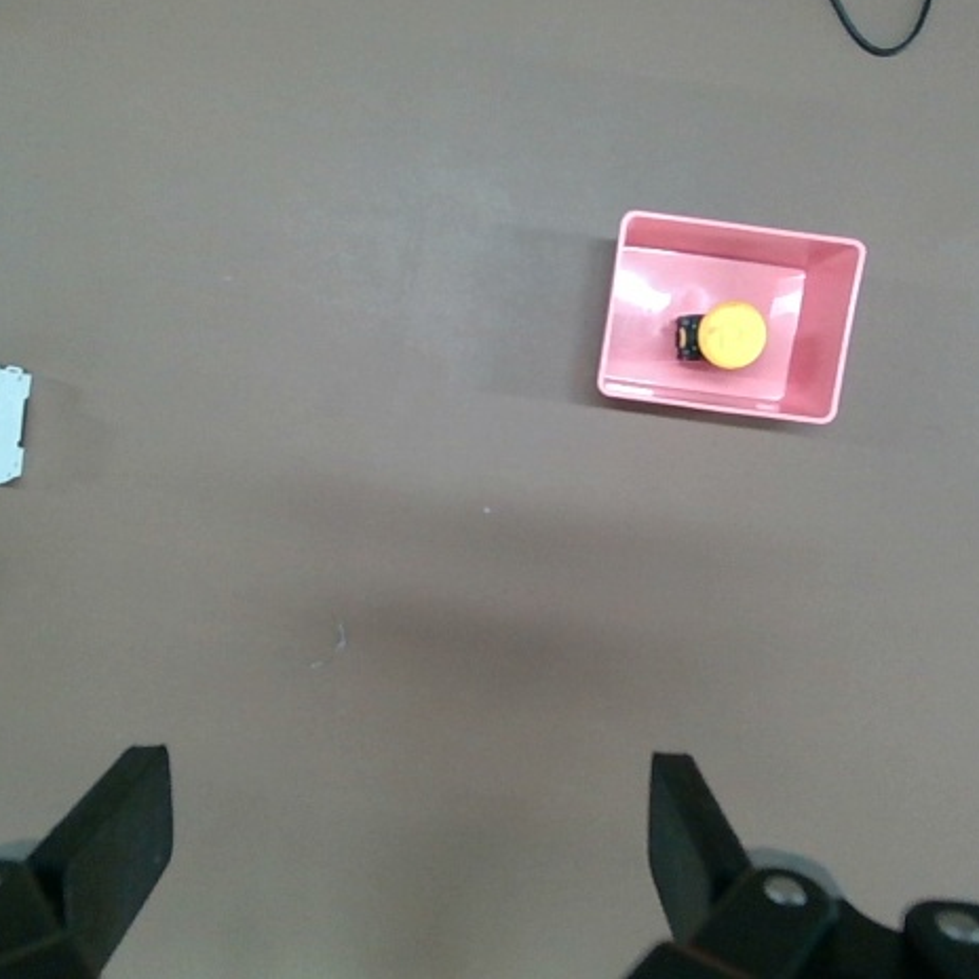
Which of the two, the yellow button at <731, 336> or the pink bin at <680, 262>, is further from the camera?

pink bin

